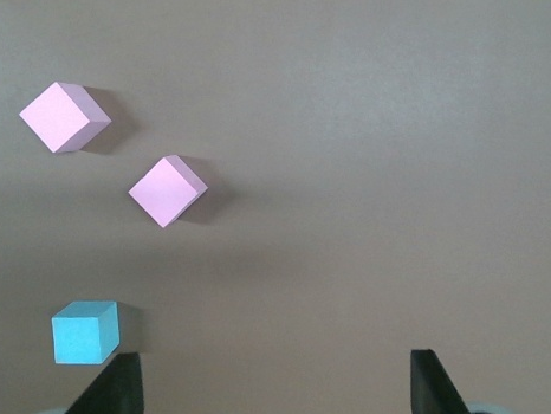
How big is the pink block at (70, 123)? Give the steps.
Actual span ≈ 7.6 cm
Endpoints: (43, 92), (87, 142)
Apparent span = √((87 − 43)² + (142 − 92)²) = 67 px
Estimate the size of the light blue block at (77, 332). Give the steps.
Actual span ≈ 7.8 cm
Endpoints: (53, 332), (118, 332)
Apparent span = 118 − 53 = 65 px
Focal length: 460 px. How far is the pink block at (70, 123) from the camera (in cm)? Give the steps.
Depth = focal length × actual span / apparent span = 460 × 7.6 / 67 = 52.2 cm
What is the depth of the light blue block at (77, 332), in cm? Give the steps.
Depth = focal length × actual span / apparent span = 460 × 7.8 / 65 = 55.2 cm
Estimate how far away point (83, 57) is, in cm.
57.5
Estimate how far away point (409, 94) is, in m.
0.58
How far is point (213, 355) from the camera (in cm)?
63.4
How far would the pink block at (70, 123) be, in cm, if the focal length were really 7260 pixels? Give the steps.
Depth = focal length × actual span / apparent span = 7260 × 7.6 / 67 = 823.5 cm
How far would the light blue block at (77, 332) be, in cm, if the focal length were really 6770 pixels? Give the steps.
Depth = focal length × actual span / apparent span = 6770 × 7.8 / 65 = 812.4 cm
